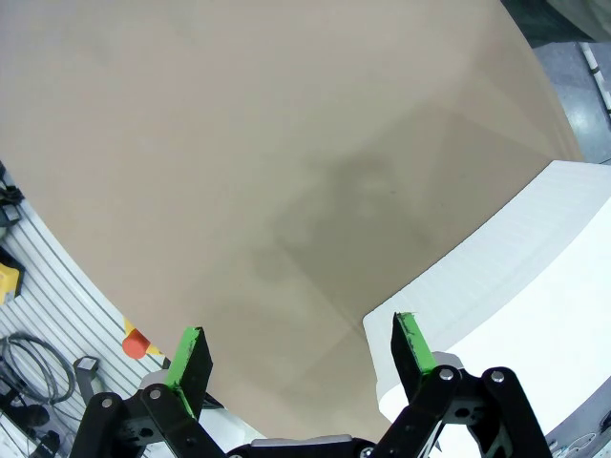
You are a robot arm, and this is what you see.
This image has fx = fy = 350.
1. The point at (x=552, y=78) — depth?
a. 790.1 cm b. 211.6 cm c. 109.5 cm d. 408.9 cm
c
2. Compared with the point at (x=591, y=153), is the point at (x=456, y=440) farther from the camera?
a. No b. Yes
a
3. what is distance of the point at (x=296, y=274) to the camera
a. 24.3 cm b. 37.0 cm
b
